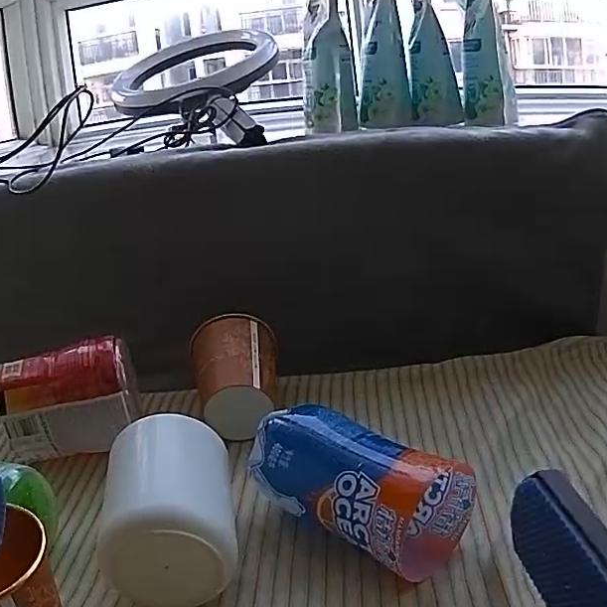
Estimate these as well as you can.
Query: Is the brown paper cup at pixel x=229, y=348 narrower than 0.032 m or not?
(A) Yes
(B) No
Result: (B) No
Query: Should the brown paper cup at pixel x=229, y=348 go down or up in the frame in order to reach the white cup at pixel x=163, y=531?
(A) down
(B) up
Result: (A) down
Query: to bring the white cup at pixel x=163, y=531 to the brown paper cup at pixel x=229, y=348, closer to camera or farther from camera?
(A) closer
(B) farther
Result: (B) farther
